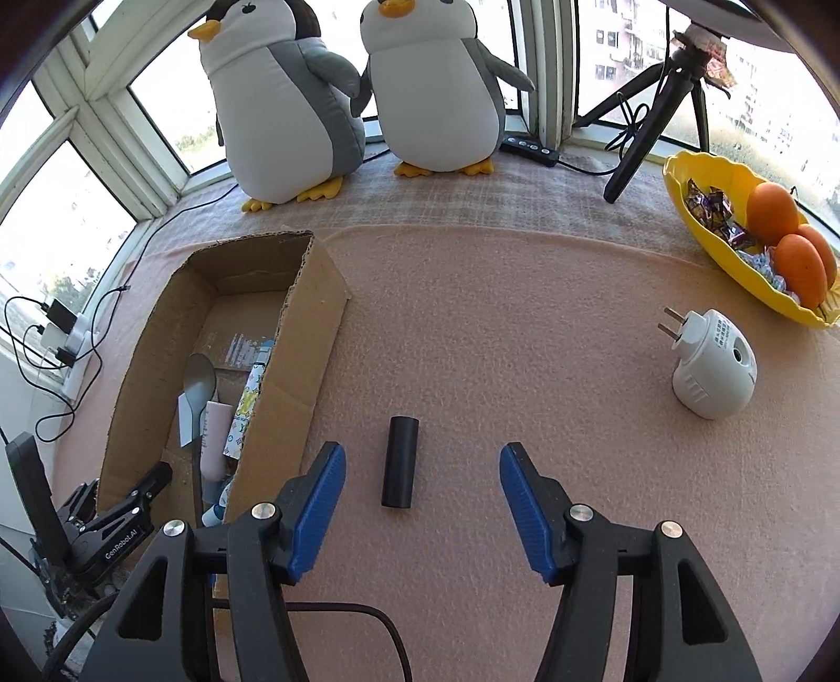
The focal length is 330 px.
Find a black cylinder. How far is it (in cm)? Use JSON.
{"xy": [398, 484], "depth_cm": 16.6}
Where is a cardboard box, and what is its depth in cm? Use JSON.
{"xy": [243, 292], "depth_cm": 26.8}
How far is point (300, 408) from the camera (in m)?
0.186
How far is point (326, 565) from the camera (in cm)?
16.4
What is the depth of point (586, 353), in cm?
18.8
